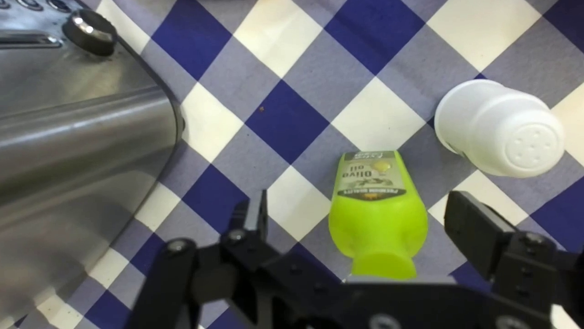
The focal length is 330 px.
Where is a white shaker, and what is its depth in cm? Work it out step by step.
Pixel: (500, 128)
Opposite edges: (484, 172), (515, 90)
Size in pixels = sqrt((515 - 484)^2 + (172 - 90)^2) = 88 px
Physical size: about 4.0 cm
Distance from the camera = focal length * physical size / size in pixels = 330 * 4.0 / 88 = 15.0 cm
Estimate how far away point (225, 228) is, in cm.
26.2
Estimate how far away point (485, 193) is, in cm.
21.6
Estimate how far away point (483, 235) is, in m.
0.132
